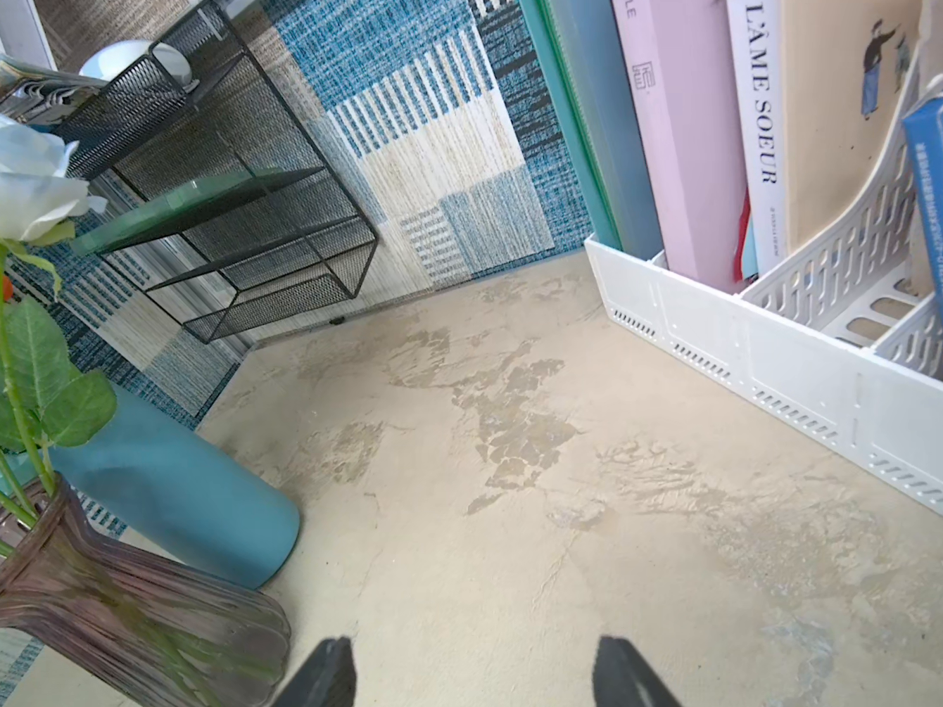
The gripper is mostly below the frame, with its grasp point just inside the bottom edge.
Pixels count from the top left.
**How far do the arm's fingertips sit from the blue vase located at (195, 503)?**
40cm

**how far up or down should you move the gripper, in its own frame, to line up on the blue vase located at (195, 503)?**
down 17cm

